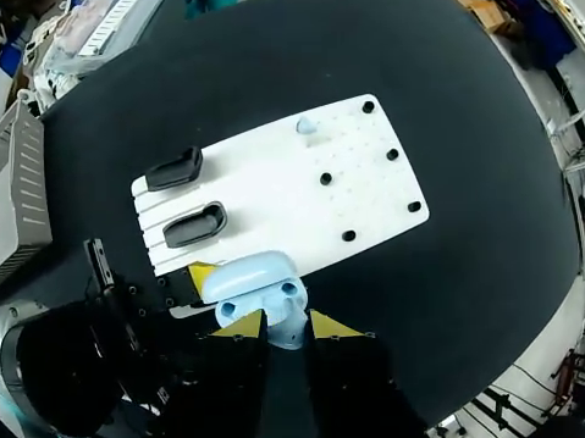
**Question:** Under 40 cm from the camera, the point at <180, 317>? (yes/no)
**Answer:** yes

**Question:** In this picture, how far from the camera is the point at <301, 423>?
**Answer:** Close to 23.9 cm.

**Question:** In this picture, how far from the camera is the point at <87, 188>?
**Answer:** 25.5 cm.

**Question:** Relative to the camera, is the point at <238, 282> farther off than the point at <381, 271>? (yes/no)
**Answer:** no

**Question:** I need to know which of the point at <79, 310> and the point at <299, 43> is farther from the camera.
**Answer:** The point at <299, 43>.

